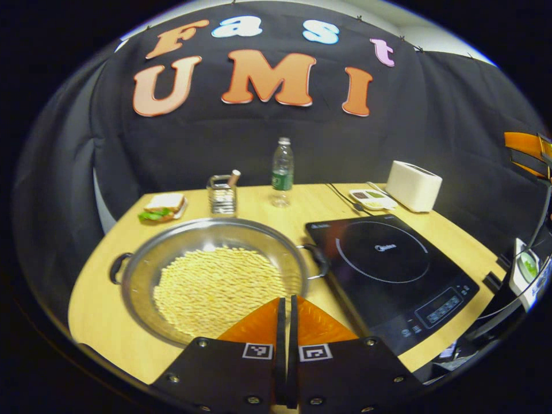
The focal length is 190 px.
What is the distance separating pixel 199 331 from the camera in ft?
0.552

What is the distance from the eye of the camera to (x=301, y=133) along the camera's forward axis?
711 mm

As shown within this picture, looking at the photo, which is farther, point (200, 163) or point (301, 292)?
point (200, 163)

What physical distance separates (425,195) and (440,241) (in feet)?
0.627

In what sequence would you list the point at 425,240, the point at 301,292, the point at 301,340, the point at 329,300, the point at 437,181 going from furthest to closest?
the point at 437,181 > the point at 425,240 > the point at 329,300 > the point at 301,292 > the point at 301,340

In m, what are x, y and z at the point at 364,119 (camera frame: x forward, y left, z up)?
(0.687, -0.398, 0.459)

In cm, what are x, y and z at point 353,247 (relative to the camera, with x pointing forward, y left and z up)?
(29.9, -13.7, -8.2)

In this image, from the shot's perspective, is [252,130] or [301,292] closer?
[301,292]

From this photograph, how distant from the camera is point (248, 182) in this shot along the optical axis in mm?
808

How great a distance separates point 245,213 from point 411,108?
0.978 m

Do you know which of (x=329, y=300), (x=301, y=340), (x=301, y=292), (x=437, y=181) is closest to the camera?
(x=301, y=340)

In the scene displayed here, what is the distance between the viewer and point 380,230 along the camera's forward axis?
34.4 cm

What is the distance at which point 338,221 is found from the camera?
0.380 m

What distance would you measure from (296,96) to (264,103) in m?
0.137

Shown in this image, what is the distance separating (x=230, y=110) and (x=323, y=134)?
1.332ft

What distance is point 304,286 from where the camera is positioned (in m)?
0.206

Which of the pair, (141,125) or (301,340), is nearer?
(301,340)

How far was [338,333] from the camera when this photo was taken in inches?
2.97

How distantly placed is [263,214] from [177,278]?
303mm

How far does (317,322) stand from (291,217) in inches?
16.05

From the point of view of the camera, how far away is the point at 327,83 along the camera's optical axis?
0.586 metres

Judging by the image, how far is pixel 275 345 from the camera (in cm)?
6.9

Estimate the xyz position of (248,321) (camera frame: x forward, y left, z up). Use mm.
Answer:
(95, 19, -82)
